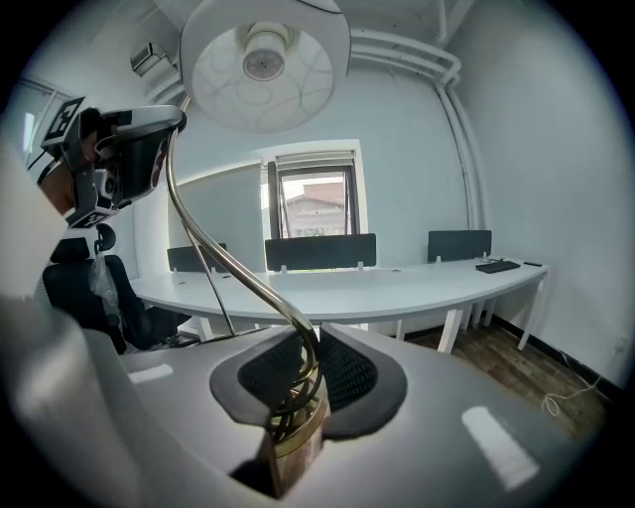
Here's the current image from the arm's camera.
### Please report the distance between the lens and the spot at pixel column 411, row 165. Reply in plain English.
1.002m.

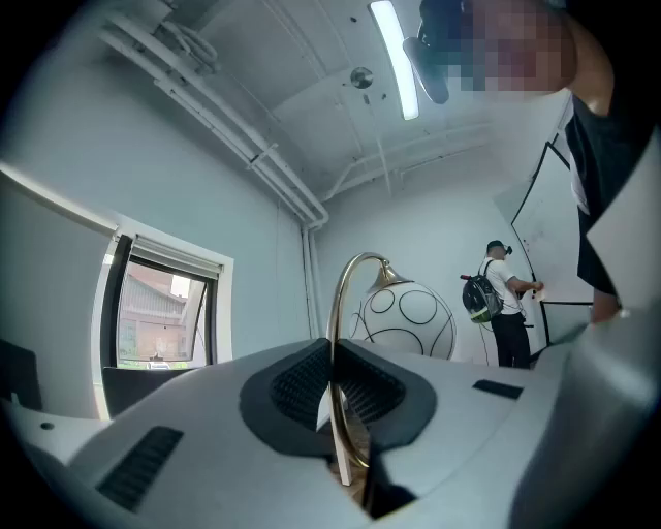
### Please report the distance between the lens and the spot at pixel column 439, row 153. Reply in plain English.
1.791m.

